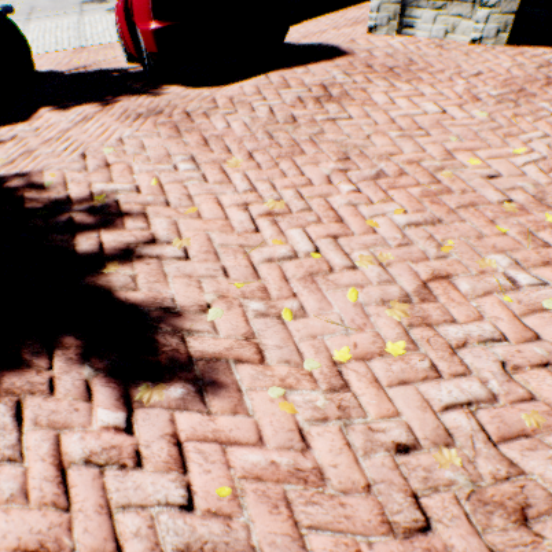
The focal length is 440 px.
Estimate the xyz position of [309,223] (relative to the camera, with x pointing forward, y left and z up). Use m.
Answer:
(3.25, -0.23, 0.36)

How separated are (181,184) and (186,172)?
206 millimetres

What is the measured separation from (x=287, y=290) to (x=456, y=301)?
0.96 meters

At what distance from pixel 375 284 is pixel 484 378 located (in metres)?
0.80

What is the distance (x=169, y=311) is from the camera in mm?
2586

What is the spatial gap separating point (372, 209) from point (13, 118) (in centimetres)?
503

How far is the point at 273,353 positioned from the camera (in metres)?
2.34

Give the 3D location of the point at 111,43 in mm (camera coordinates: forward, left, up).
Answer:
(13090, 4782, 6616)

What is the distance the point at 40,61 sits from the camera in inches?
440

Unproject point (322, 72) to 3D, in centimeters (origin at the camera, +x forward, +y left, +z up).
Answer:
(559, -51, 237)

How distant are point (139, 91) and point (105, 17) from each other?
11.7m

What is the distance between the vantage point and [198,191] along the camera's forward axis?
143 inches

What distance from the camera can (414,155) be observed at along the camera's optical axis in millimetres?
3948

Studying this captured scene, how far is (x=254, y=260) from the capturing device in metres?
2.95

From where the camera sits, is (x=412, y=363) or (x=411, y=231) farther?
(x=411, y=231)

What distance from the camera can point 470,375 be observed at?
2.24 metres

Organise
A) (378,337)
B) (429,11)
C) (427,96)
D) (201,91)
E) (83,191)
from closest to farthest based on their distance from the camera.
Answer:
(378,337), (83,191), (427,96), (201,91), (429,11)

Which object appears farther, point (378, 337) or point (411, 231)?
point (411, 231)

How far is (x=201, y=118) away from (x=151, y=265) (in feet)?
7.75

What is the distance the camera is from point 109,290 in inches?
107

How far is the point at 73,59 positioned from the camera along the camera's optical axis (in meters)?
10.7

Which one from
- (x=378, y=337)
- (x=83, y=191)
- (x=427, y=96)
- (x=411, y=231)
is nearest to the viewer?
(x=378, y=337)

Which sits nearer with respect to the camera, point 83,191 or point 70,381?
point 70,381
